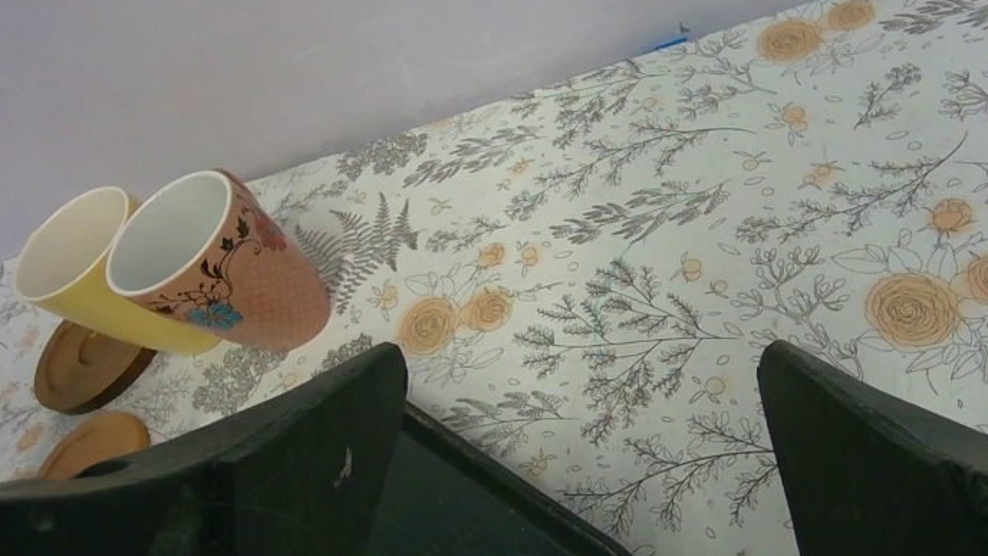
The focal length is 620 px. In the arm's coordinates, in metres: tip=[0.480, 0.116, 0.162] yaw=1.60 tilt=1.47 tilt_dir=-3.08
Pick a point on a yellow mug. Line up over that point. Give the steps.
Yellow mug: pixel (61, 283)
Where the gripper would land: (700, 506)
Offset right in the image ≈ -0.353 m
Offset up in the image ≈ 0.135 m
Image right, in the arm's axes = (cos(yaw), sin(yaw)) = (cos(1.60), sin(1.60)) = (-0.029, 1.000)
Image up, in the arm's axes = (-sin(yaw), cos(yaw)) = (-1.000, -0.029)
Move = offset right × image right + offset up × image up = -0.353 × (-0.029, 1.000) + 0.135 × (-1.000, -0.029) = (-0.125, -0.357) m
Target = tip + move = (0.480, 0.116) + (-0.125, -0.357) = (0.355, -0.241) m
Distance to move = √((-0.125)² + (-0.357)²) = 0.378 m
Lined up before moving (within 0.02 m)? 0.378 ≥ 0.02, so no
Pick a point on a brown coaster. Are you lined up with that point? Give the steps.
Brown coaster: pixel (111, 434)
Where the gripper would land: (700, 506)
Offset right in the image ≈ -0.380 m
Offset up in the image ≈ 0.073 m
Image right, in the arm's axes = (cos(yaw), sin(yaw)) = (cos(1.60), sin(1.60)) = (-0.029, 1.000)
Image up, in the arm's axes = (-sin(yaw), cos(yaw)) = (-1.000, -0.029)
Move = offset right × image right + offset up × image up = -0.380 × (-0.029, 1.000) + 0.073 × (-1.000, -0.029) = (-0.062, -0.382) m
Target = tip + move = (0.480, 0.116) + (-0.062, -0.382) = (0.418, -0.266) m
Distance to move = √((-0.062)² + (-0.382)²) = 0.387 m
Lined up (within 0.02 m)? 0.387 ≥ 0.02, so no
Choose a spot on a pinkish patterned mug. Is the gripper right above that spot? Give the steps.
Pinkish patterned mug: pixel (204, 265)
Where the gripper would land: (700, 506)
Offset right in the image ≈ -0.224 m
Offset up in the image ≈ 0.115 m
Image right, in the arm's axes = (cos(yaw), sin(yaw)) = (cos(1.60), sin(1.60)) = (-0.029, 1.000)
Image up, in the arm's axes = (-sin(yaw), cos(yaw)) = (-1.000, -0.029)
Move = offset right × image right + offset up × image up = -0.224 × (-0.029, 1.000) + 0.115 × (-1.000, -0.029) = (-0.109, -0.227) m
Target = tip + move = (0.480, 0.116) + (-0.109, -0.227) = (0.371, -0.111) m
Distance to move = √((-0.109)² + (-0.227)²) = 0.252 m
Lined up (within 0.02 m)? 0.252 ≥ 0.02, so no
